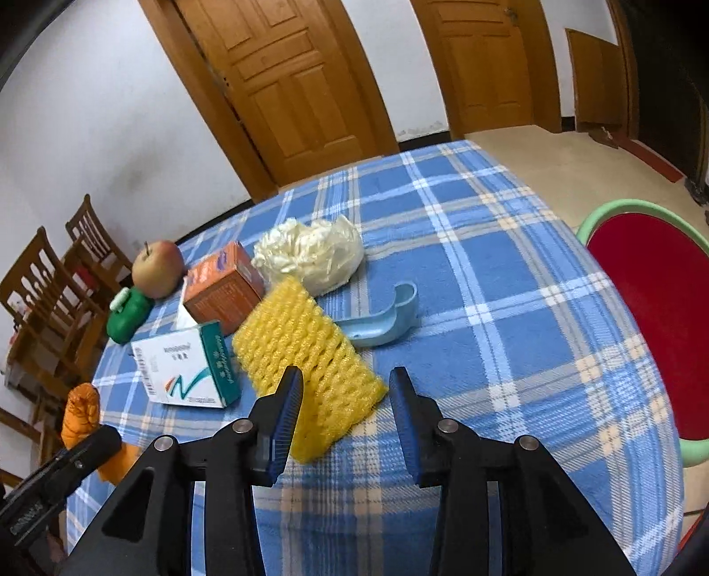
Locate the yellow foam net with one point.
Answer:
(305, 359)

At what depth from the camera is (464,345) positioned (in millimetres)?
125

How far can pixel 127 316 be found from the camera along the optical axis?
253 mm

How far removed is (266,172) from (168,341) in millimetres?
1883

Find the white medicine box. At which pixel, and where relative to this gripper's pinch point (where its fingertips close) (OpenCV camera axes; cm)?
(186, 365), offset (-9.7, 0.0, 0.9)

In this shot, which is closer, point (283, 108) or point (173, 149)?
point (173, 149)

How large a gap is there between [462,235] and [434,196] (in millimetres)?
59

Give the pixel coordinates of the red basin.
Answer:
(660, 318)

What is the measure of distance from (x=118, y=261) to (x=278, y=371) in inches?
75.89

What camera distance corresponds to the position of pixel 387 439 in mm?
110

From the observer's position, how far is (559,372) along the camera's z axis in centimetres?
9.7

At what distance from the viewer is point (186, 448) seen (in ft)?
0.212

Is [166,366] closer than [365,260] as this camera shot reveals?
Yes

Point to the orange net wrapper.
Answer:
(82, 411)

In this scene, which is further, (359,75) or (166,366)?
(359,75)

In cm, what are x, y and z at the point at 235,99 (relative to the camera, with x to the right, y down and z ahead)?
(-73.9, -132.6, 130.9)

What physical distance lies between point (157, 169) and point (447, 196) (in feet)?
6.257

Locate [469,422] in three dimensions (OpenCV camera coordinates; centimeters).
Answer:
(5.2, 5.1, 10.2)

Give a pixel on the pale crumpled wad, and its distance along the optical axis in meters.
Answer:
(310, 254), 0.156 meters

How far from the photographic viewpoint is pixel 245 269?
0.176 m

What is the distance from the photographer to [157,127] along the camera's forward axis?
3.608ft

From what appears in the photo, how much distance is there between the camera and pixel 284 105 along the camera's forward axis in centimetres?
138.2
